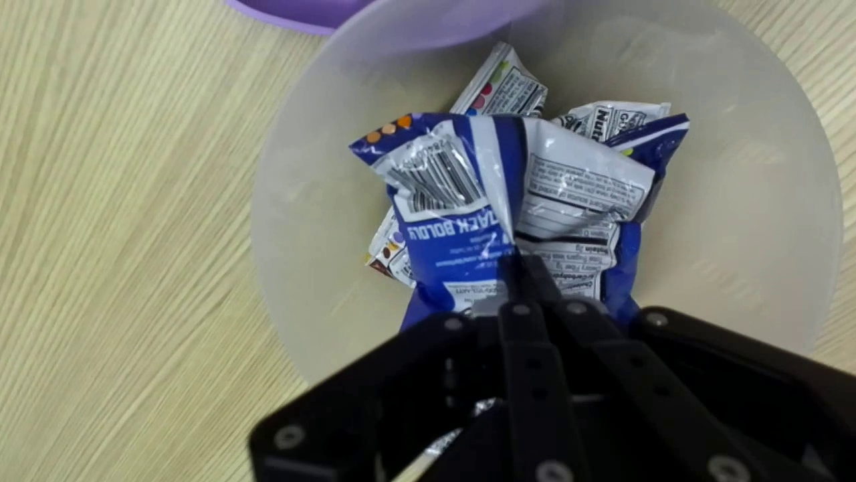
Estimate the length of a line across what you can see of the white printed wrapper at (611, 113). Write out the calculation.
Real size ≈ 1.5 cm
Edges: (608, 101), (617, 134)
Size in pixels = √((617 - 608)² + (134 - 101)²) = 34 px
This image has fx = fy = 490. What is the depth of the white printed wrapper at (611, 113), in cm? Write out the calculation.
Depth = focal length × real size / size in pixels = 490 × 1.5 / 34 = 21.6 cm
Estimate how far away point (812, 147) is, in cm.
14.5
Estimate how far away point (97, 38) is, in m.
0.27
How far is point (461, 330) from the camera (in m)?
0.12
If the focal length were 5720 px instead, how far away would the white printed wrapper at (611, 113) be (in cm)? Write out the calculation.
Depth = focal length × real size / size in pixels = 5720 × 1.5 / 34 = 252.4 cm
